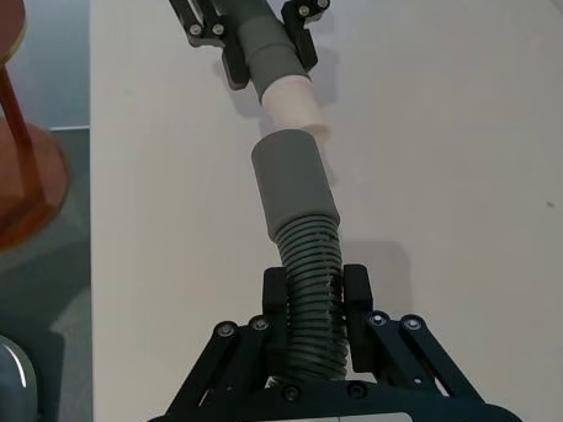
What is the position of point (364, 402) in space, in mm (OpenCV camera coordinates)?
(19, 43, 111)

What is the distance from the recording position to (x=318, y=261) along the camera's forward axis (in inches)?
6.38

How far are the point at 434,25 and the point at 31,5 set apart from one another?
3.007 ft

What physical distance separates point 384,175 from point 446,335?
0.112 meters

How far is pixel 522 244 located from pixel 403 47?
18.8 cm

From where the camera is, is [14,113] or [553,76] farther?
[14,113]

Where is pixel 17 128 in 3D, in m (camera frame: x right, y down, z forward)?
(-0.602, -0.190, 1.109)

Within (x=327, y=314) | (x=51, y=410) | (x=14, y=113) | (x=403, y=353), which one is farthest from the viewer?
(x=14, y=113)

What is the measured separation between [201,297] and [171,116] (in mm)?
136

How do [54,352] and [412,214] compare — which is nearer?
[412,214]

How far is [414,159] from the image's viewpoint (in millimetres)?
343

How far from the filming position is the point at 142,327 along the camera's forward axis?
0.267 meters

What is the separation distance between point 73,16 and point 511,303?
1052mm

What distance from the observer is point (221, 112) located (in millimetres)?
347

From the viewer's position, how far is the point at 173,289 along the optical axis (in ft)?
0.922

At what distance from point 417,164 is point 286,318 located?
220mm

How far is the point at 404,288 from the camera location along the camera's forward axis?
300 millimetres

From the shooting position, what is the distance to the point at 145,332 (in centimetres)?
26.6

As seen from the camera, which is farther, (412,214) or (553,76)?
(553,76)

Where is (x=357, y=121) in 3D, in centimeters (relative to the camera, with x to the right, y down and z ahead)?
(5.7, -6.7, 35.5)

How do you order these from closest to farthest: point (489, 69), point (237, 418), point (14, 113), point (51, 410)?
point (237, 418) → point (489, 69) → point (51, 410) → point (14, 113)

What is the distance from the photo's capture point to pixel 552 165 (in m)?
0.352

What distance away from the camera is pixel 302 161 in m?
0.175
